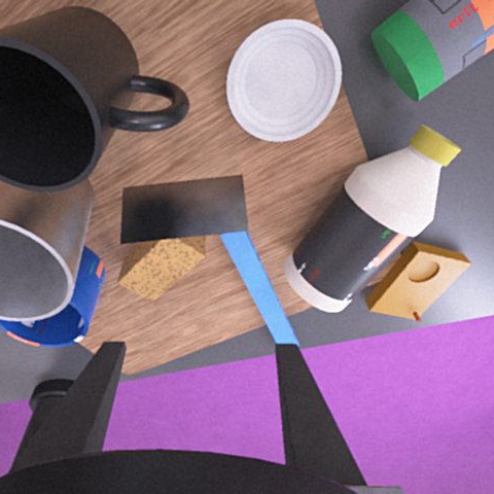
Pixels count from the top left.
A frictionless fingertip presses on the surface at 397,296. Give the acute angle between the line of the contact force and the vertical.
0°.
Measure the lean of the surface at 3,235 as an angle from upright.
8°.
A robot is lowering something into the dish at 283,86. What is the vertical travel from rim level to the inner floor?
0.4 in.
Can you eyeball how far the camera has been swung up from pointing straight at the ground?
40°.
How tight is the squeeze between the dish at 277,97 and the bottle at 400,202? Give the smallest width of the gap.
1.8 in.
